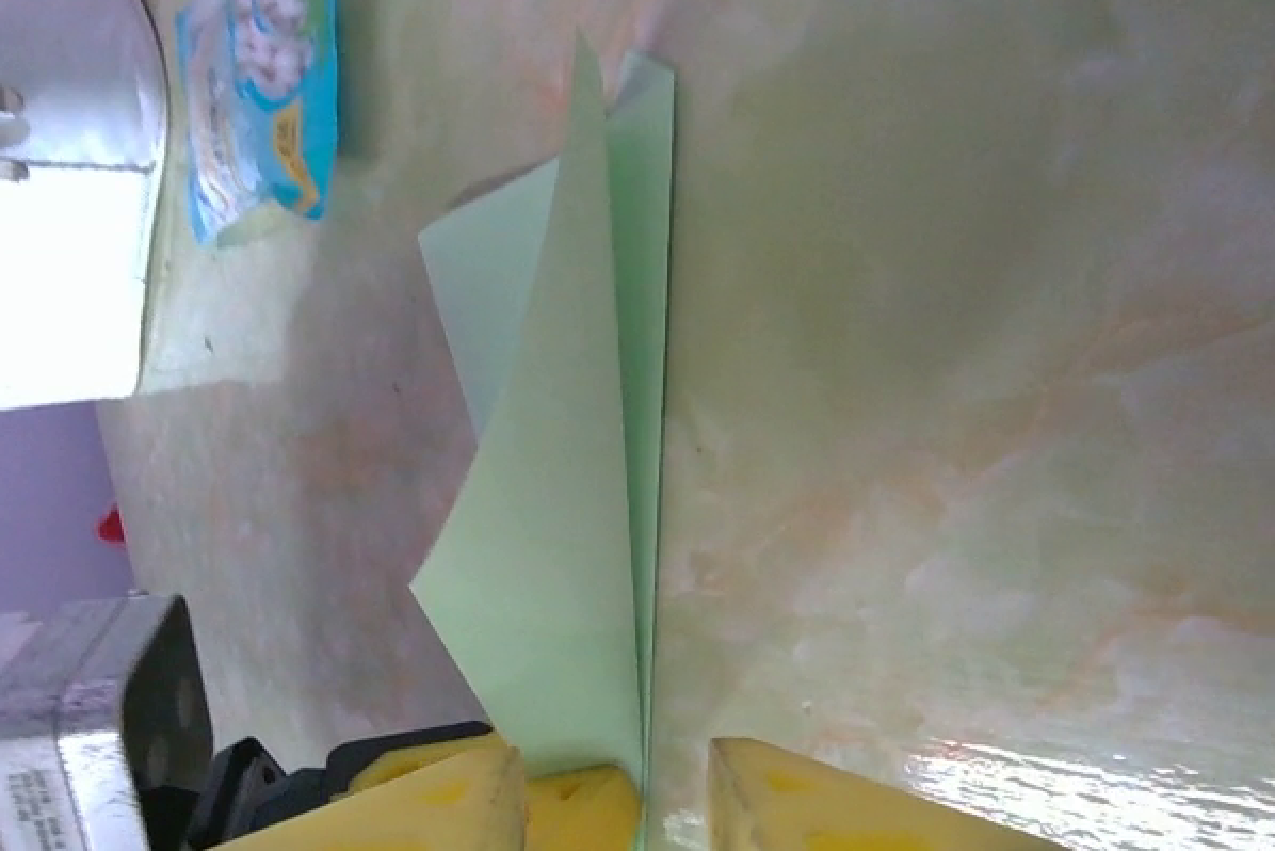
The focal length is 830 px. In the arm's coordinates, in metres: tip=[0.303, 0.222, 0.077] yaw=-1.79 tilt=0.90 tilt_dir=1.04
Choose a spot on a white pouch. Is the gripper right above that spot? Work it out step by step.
White pouch: at (35, 58)
Spot straight below the gripper: (919, 628)
Gap right in the image ≈ -0.352 m
Gap up in the image ≈ 0.155 m
Image right, in the arm's axes = (cos(yaw), sin(yaw)) = (cos(-1.79), sin(-1.79)) = (-0.217, -0.976)
Image up, in the arm's axes = (-sin(yaw), cos(yaw)) = (0.976, -0.217)
Move = gap right * image right + gap up * image up = -0.352 * (-0.217, -0.976) + 0.155 * (0.976, -0.217) = (0.228, 0.310) m
Goal = tip + move = (0.303, 0.222) + (0.228, 0.310) = (0.531, 0.532) m
Length of the move = sqrt(0.228^2 + 0.310^2) = 0.385 m
Lined up (within 0.02 m)? 0.385 >= 0.02, so no
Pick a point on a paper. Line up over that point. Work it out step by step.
Paper: at (538, 625)
Spot straight below the gripper: (919, 628)
Gap right in the image ≈ -0.067 m
Gap up in the image ≈ -0.011 m
Image right, in the arm's axes = (cos(yaw), sin(yaw)) = (cos(-1.79), sin(-1.79)) = (-0.217, -0.976)
Image up, in the arm's axes = (-sin(yaw), cos(yaw)) = (0.976, -0.217)
Move = gap right * image right + gap up * image up = -0.067 * (-0.217, -0.976) + (-0.011) * (0.976, -0.217) = (0.004, 0.068) m
Goal = tip + move = (0.303, 0.222) + (0.004, 0.068) = (0.307, 0.290) m
Length of the move = sqrt(0.004^2 + 0.068^2) = 0.068 m
Lined up before the move (within 0.02 m)? 0.068 >= 0.02, so no
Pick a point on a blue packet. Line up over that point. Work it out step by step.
Blue packet: at (259, 26)
Spot straight below the gripper: (919, 628)
Gap right in the image ≈ -0.196 m
Gap up in the image ≈ 0.134 m
Image right, in the arm's axes = (cos(yaw), sin(yaw)) = (cos(-1.79), sin(-1.79)) = (-0.217, -0.976)
Image up, in the arm's axes = (-sin(yaw), cos(yaw)) = (0.976, -0.217)
Move = gap right * image right + gap up * image up = -0.196 * (-0.217, -0.976) + 0.134 * (0.976, -0.217) = (0.173, 0.162) m
Goal = tip + move = (0.303, 0.222) + (0.173, 0.162) = (0.476, 0.384) m
Length of the move = sqrt(0.173^2 + 0.162^2) = 0.237 m
Lined up before the move (within 0.02 m)? 0.237 >= 0.02, so no
